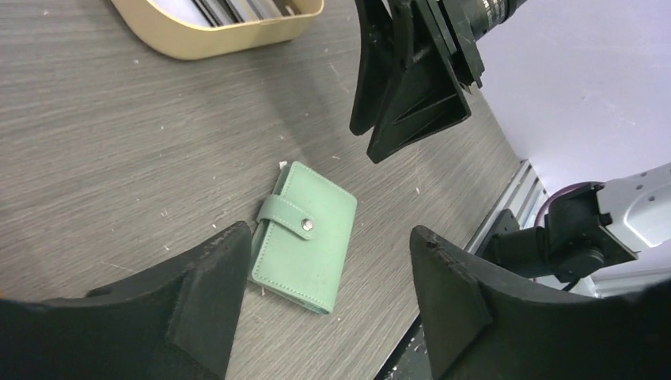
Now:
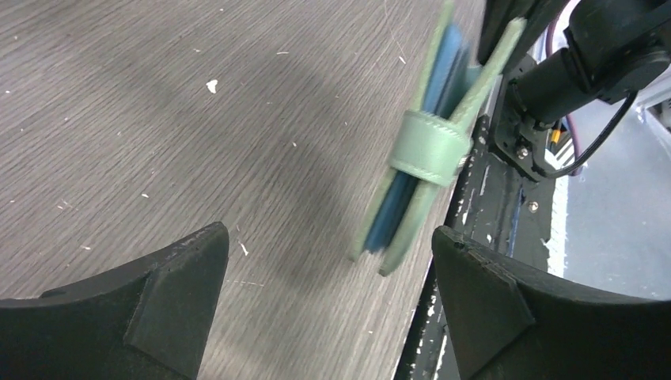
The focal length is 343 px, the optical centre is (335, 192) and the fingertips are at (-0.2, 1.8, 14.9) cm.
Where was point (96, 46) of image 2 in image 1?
[222, 114]
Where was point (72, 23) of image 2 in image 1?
[214, 95]
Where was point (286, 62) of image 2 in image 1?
[336, 165]
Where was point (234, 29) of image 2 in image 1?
[310, 130]
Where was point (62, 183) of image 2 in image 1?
[169, 198]
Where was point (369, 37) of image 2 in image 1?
[399, 166]
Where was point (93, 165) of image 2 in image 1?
[191, 193]
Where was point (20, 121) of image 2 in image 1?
[162, 149]
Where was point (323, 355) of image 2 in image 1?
out of view
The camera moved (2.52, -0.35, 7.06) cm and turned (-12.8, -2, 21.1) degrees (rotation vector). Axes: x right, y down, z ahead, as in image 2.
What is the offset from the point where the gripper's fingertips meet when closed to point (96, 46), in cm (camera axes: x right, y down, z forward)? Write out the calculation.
Match in image 1: (222, 114)
Lens distortion: small
With the camera's turn undone = (222, 114) rotated by (12.8, 2, -21.1) degrees = (192, 79)
Shift in x = 192 − 96 = 96 px
Pixels from centre = 192 − 335 = -143 px
Depth = (focal length × move right − pixels from centre × move ahead) / shift = (343 × 2.52 − (-143) × 7.06) / 96 = (864.36 − (-1009.58)) / 96 = 1873.94 / 96 = 19.5 cm
Right of the camera ≈ -13.8 cm
Down from the camera ≈ -8.4 cm
Offset = (right, down, depth) − fingertips = (-13.8, -8.4, 19.5) − (-0.2, 1.8, 14.9) = (-13.6, -10.2, 4.6) cm
Between the fingers? no
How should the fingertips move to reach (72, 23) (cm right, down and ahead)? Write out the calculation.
Match in image 1: (214, 95)
Lens distortion: small
With the camera's turn undone = (214, 95) rotated by (12.8, 2, -21.1) degrees = (176, 63)
Shift in x = 176 − 72 = 104 px
Pixels from centre = 176 − 335 = -159 px
Depth = (focal length × move right − pixels from centre × move ahead) / shift = (343 × 2.52 − (-159) × 7.06) / 104 = (864.36 − (-1122.54)) / 104 = 1986.9 / 104 = 19.1 cm
Right of the camera ≈ -14.9 cm
Down from the camera ≈ -9.6 cm
Offset = (right, down, depth) − fingertips = (-14.9, -9.6, 19.1) − (-0.2, 1.8, 14.9) = (-14.7, -11.4, 4.2) cm
Between the fingers? no
